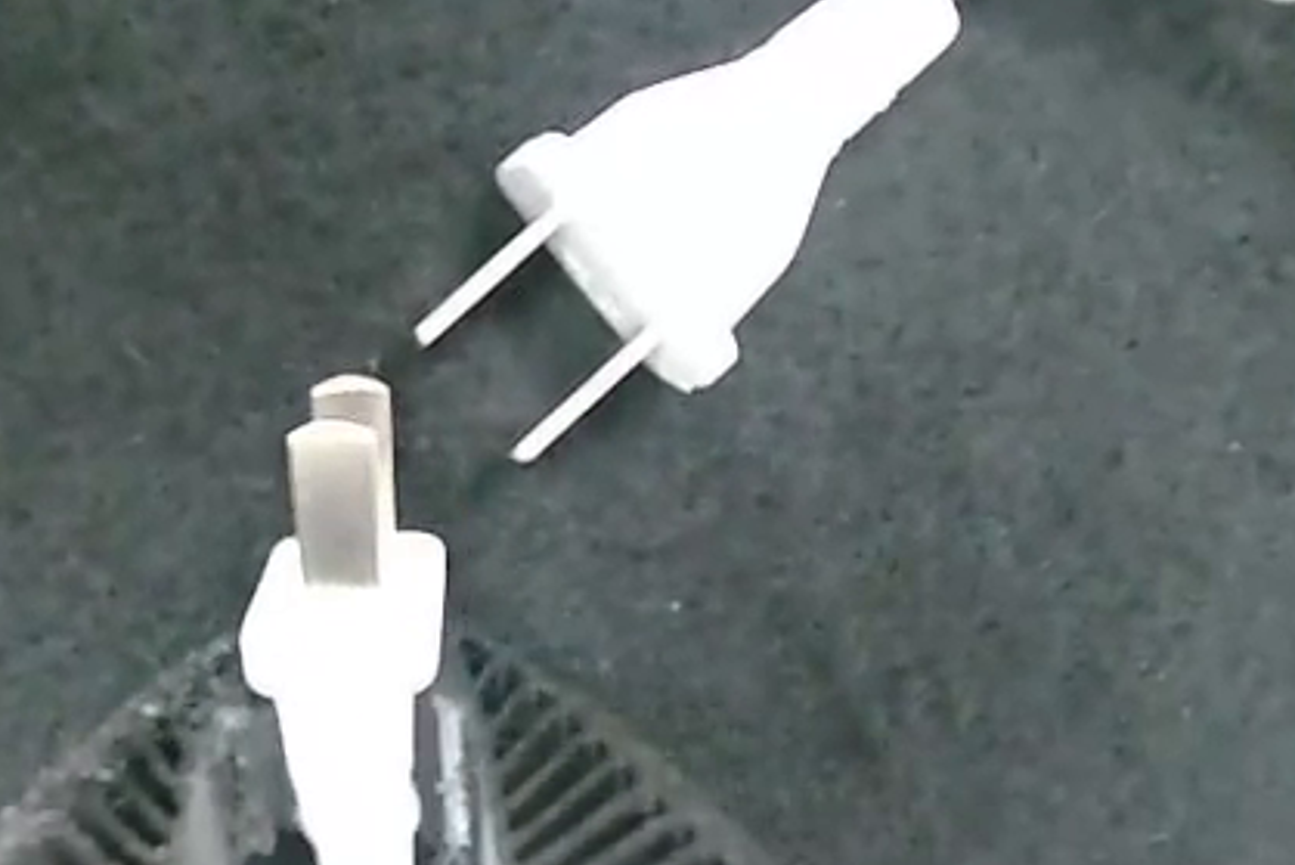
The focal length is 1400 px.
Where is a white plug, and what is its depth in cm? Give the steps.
Location: (670, 206)
Edge pixels: (644, 91), (754, 302)
Span in the image = sqrt((754 - 644)^2 + (302 - 91)^2) = 238 px
Actual span: about 1.9 cm
Depth = focal length * actual span / span in the image = 1400 * 1.9 / 238 = 11.2 cm
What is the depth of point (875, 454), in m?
0.131
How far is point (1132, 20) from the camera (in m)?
0.128
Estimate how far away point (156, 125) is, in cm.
11.3
